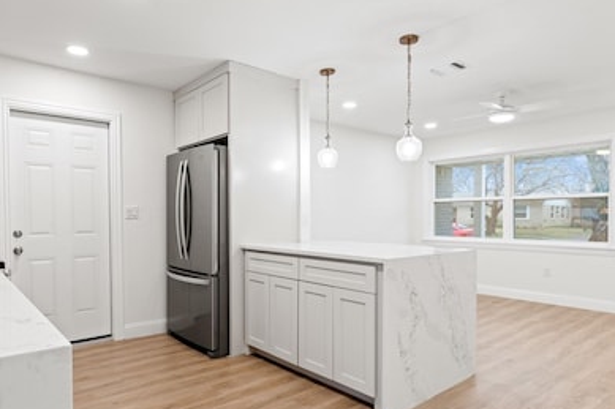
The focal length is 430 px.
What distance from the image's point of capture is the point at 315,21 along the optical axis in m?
2.97

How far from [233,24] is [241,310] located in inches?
86.3

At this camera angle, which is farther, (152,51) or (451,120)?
(451,120)

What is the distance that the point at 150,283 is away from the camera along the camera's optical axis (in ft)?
13.3

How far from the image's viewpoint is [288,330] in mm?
3051

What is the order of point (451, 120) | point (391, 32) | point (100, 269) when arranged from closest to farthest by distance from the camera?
1. point (391, 32)
2. point (100, 269)
3. point (451, 120)

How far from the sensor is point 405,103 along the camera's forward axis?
513 centimetres

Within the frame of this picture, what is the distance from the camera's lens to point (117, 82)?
12.9 ft

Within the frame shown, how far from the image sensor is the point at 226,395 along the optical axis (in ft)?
8.74

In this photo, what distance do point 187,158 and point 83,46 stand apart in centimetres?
115

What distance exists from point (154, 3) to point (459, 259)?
8.50ft

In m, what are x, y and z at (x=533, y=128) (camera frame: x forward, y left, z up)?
(5.97, -2.96, 0.98)

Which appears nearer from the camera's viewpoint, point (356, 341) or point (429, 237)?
point (356, 341)

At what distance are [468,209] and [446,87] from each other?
2.83 meters

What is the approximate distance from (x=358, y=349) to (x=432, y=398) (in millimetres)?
627

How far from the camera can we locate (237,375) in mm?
3017

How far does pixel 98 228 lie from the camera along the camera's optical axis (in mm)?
3813

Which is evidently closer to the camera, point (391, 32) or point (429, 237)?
point (391, 32)

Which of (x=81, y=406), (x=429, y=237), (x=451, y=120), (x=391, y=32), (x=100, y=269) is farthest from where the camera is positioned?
(x=429, y=237)

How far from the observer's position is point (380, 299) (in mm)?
2462

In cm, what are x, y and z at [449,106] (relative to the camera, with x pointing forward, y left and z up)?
(527, -166, 114)

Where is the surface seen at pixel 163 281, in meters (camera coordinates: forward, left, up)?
(4.13, 1.44, -0.78)

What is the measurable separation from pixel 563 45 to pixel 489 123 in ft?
8.52
